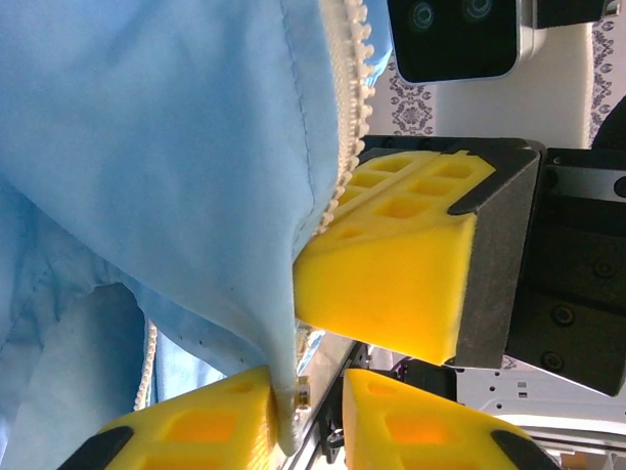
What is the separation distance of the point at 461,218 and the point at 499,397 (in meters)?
0.422

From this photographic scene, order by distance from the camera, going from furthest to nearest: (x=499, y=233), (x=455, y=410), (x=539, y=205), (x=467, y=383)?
(x=467, y=383) → (x=539, y=205) → (x=499, y=233) → (x=455, y=410)

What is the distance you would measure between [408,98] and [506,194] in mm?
679

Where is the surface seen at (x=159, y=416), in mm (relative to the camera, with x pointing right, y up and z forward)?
(-26, -31, 67)

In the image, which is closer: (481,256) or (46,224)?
(481,256)

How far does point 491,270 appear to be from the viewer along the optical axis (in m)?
0.093

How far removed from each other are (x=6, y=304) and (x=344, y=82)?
0.136m

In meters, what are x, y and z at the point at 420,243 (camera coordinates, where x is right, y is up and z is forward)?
(0.021, -0.002, 0.080)

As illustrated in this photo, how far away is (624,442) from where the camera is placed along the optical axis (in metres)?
0.377

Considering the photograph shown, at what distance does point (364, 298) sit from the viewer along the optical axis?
0.276 feet

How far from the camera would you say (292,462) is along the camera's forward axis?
1.233 feet

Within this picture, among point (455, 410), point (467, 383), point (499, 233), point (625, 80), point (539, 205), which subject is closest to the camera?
point (455, 410)

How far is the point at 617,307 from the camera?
0.111 meters

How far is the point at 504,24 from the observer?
116mm

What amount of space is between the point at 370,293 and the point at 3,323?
0.426ft

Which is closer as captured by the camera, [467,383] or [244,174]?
[244,174]

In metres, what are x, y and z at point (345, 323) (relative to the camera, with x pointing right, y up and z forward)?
(0.007, -0.019, 0.086)

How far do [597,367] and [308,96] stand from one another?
11.0 cm

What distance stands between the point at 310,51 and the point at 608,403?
1.525 ft

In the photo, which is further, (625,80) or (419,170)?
(625,80)

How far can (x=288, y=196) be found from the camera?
0.075 metres

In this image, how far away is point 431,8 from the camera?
12.6 centimetres

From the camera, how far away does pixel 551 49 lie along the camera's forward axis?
4.88 inches
